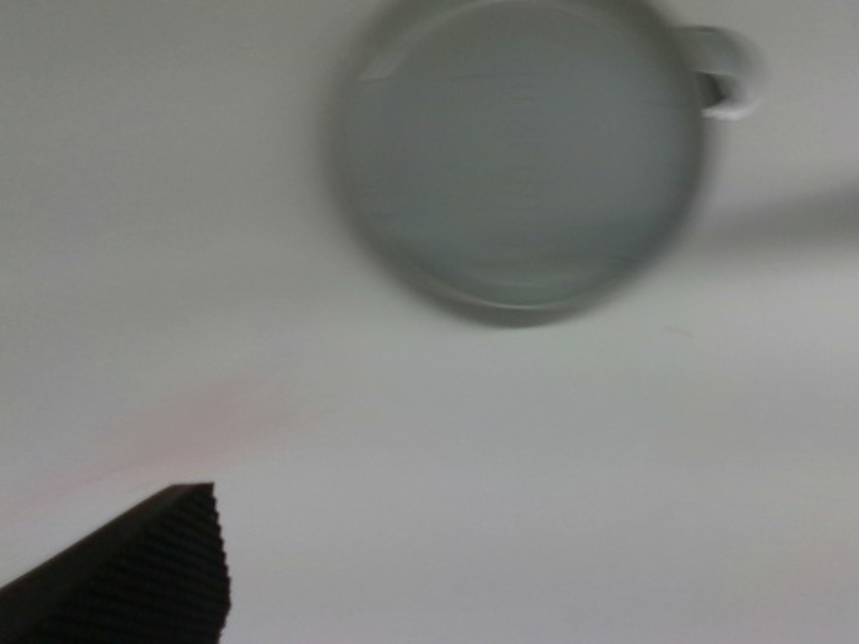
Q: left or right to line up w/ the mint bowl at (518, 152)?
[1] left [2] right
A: 1
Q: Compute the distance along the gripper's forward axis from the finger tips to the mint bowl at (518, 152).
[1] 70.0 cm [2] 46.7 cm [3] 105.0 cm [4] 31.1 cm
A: 4
